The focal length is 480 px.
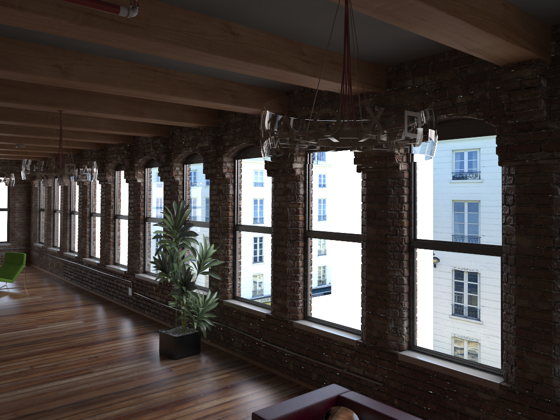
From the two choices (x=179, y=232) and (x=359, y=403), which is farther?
(x=179, y=232)

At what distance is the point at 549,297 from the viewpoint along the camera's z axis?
11.6 feet

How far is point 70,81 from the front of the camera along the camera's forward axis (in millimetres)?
4175

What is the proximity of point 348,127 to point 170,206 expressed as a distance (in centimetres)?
652

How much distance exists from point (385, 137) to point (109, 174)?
364 inches

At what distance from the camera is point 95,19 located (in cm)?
285

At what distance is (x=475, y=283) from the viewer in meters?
4.14

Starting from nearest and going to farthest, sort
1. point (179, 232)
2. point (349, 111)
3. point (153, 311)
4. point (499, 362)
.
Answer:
point (349, 111) → point (499, 362) → point (179, 232) → point (153, 311)

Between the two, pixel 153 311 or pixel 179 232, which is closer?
pixel 179 232

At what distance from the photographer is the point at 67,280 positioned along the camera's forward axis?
1207 centimetres

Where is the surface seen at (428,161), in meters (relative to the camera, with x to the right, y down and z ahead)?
(1.39, -0.24, 4.54)

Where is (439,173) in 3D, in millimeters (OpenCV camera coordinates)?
(1465, -133, 4451)

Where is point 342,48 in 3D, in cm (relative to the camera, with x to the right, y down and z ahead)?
(53, -117, 409)

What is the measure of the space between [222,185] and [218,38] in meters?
3.64

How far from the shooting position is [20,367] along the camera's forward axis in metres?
6.01

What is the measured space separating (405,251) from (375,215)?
1.47 feet

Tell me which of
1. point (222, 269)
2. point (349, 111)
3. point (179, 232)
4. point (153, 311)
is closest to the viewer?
point (349, 111)

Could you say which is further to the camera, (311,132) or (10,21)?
(10,21)

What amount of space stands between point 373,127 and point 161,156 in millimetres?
6491

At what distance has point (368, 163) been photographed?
2.59 metres

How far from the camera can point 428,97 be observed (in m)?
4.28

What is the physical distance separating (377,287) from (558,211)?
181 centimetres

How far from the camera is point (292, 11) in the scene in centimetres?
327
